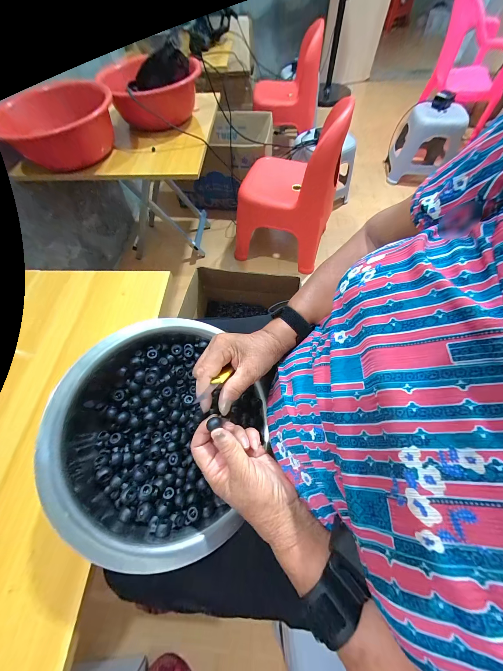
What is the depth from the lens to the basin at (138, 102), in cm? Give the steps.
Opposite edges: (95, 76), (199, 76)
True span across the view ≈ 32.9 cm
Apparent span = 199 − 95 = 104 px
Focal length ≈ 230 px
Distance = focal length × true span ÷ apparent span = 230 × 32.9 ÷ 104 = 72.8 cm
